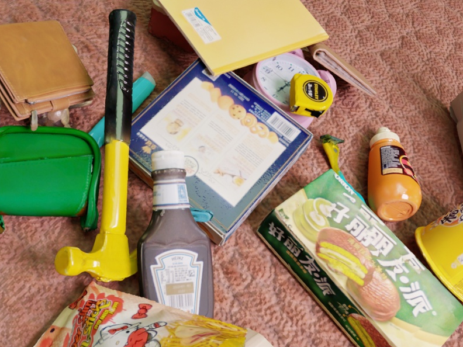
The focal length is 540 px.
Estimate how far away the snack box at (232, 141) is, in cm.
67.0
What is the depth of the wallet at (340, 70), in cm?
79.3
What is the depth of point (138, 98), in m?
0.697
